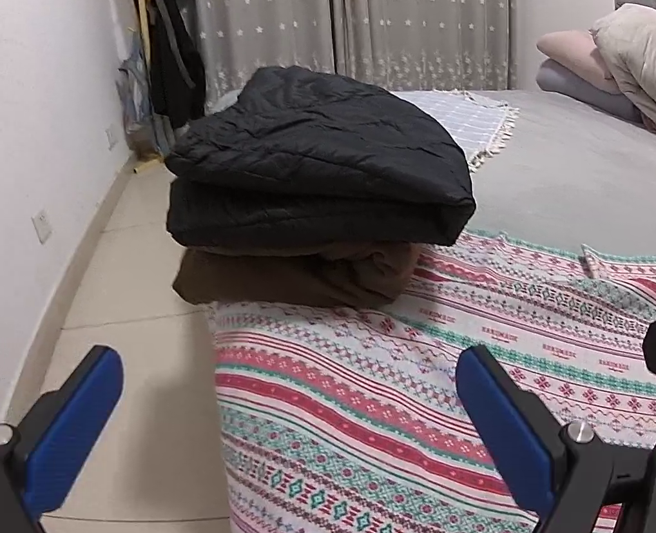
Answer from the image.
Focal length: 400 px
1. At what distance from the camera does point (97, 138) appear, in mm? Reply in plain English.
Point (97, 138) is at a depth of 1469 millimeters.
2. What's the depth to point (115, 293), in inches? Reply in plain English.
Point (115, 293) appears at a camera distance of 42.4 inches.
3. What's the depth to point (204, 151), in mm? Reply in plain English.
In this image, the depth of point (204, 151) is roughly 350 millimeters.
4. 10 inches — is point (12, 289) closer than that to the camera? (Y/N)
N
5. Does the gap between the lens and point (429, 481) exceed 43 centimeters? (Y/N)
N
